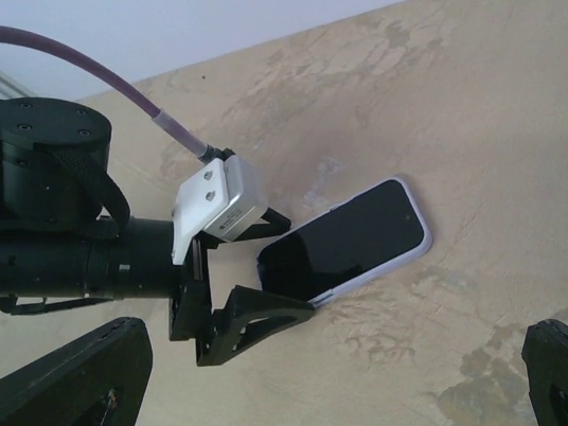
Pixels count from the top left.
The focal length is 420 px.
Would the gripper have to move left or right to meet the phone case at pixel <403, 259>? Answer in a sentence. To line up with the phone case at pixel <403, 259>, the gripper must shift right.
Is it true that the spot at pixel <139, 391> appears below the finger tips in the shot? Yes.
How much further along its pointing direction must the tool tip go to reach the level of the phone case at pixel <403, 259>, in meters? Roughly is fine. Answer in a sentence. Moving straight along its axis, the tool tip reaches the level of the phone case at pixel <403, 259> after 0.19 meters.
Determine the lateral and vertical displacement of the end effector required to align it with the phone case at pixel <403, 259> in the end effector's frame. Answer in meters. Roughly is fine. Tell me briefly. You'd move 0.05 meters to the right and 0.11 meters down.
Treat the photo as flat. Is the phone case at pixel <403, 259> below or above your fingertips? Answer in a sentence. The phone case at pixel <403, 259> appears above the fingertips in the photo.
